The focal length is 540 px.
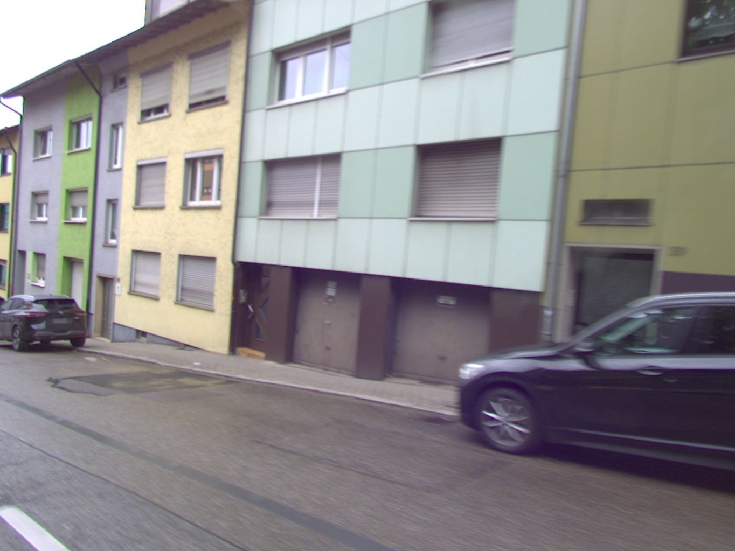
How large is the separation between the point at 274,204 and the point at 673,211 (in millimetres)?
8609

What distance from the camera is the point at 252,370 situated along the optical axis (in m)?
11.5

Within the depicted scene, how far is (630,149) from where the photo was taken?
25.2 feet

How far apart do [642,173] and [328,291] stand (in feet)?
21.8

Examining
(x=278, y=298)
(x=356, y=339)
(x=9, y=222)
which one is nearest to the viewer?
(x=356, y=339)

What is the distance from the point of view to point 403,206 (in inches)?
402

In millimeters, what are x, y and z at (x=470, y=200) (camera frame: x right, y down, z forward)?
(1805, -1277, 9523)

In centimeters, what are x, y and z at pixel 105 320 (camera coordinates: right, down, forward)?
(-949, 160, 1930)

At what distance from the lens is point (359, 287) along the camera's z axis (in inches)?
447

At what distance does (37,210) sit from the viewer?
24.3 m

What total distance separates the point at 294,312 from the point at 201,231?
14.0 feet

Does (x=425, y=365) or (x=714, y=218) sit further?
(x=425, y=365)

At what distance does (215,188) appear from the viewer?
55.3 ft

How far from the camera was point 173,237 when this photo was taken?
1582 centimetres

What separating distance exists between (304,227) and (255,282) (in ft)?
8.52

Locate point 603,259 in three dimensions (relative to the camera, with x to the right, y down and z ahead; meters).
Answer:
(3.58, -0.23, 8.24)

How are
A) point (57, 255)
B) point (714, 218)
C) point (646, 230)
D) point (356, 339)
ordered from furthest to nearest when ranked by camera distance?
1. point (57, 255)
2. point (356, 339)
3. point (646, 230)
4. point (714, 218)

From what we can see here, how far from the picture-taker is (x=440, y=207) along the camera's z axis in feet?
32.5

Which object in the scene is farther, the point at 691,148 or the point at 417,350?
the point at 417,350

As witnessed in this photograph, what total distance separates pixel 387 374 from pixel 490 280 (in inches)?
115

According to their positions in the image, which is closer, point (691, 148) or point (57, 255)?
point (691, 148)

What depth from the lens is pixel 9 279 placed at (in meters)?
25.3

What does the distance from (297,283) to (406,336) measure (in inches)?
129
